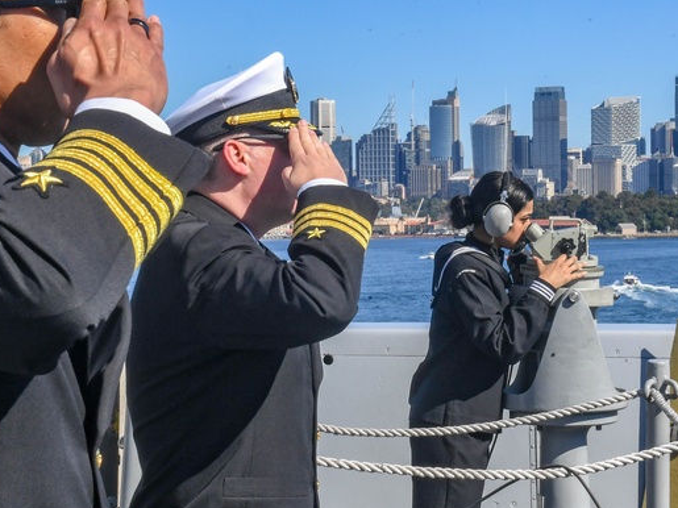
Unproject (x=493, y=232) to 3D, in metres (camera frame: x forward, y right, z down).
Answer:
(5.13, 0.62, -0.09)

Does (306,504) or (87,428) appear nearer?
(87,428)

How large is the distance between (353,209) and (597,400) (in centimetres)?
133

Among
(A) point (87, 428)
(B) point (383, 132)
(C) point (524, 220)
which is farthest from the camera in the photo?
(B) point (383, 132)

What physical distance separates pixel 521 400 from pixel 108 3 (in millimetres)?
2671

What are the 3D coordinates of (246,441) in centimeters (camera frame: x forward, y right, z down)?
(276, -20, 41)

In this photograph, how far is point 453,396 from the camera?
488 centimetres

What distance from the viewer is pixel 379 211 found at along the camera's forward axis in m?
3.08

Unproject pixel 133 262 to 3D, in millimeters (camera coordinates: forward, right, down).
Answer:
(1378, -224, 9)

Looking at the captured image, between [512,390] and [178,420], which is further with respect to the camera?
[512,390]

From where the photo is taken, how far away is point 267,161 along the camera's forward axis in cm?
317

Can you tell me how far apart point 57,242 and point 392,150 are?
5373cm

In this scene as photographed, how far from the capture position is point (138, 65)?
5.08 feet

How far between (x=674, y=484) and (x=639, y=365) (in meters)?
0.54

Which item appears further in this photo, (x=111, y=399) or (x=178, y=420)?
(x=178, y=420)

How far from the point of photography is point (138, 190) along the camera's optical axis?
1423mm

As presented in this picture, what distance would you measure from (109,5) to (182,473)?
1.42 m

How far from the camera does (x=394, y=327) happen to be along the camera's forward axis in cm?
576

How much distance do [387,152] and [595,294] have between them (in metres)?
49.3

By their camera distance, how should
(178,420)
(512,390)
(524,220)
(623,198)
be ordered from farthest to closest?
(623,198) > (524,220) > (512,390) > (178,420)

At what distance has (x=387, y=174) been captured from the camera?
1832 inches

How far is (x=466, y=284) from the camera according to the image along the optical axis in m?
4.86

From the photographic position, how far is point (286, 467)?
279cm
